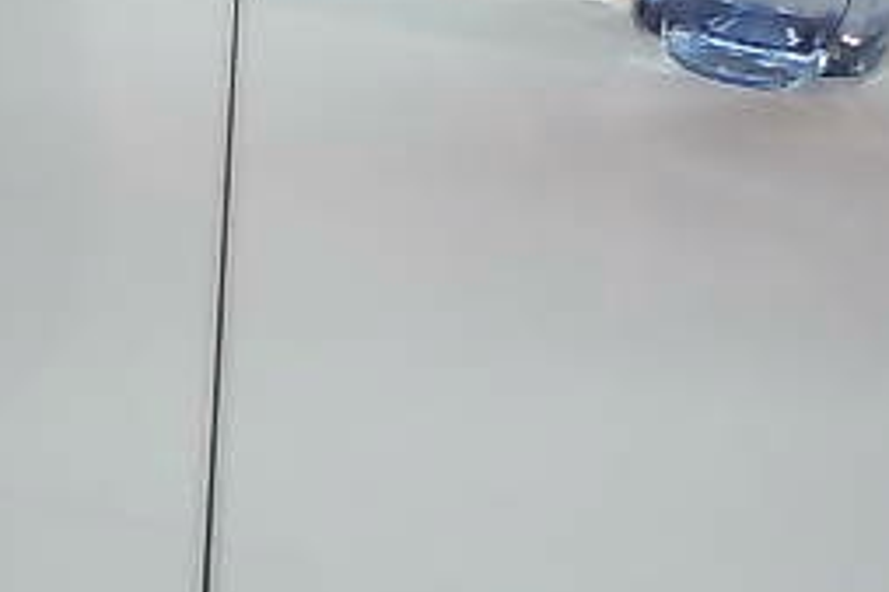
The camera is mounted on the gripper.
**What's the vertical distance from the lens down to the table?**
Approx. 201 mm

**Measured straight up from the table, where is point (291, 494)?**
Approx. 0 mm

